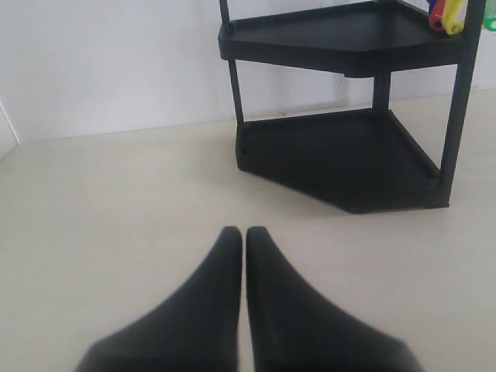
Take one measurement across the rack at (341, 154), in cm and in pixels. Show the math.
Actual size ≈ 29.3 cm
Edges: (235, 106), (466, 106)
Size in the image = 466 - 235 = 231 px
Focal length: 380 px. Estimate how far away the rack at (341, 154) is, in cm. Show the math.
Depth = focal length · actual size / size in the image = 380 · 29.3 / 231 = 48.2 cm
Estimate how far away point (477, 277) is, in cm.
33.7
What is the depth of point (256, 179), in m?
0.518
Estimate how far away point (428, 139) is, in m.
0.545
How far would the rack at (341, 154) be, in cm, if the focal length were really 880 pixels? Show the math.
Depth = focal length · actual size / size in the image = 880 · 29.3 / 231 = 111.6 cm
